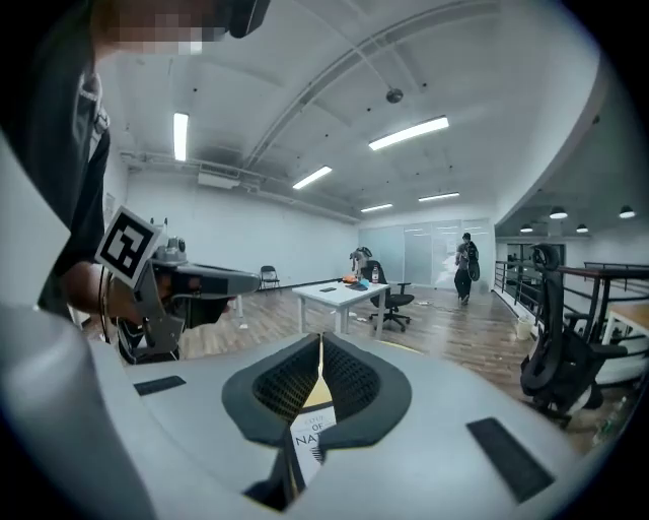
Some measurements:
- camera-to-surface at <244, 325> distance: 2.15 metres.
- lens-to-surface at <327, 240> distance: 5.92 metres.
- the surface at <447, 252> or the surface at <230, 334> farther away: The surface at <447, 252>.
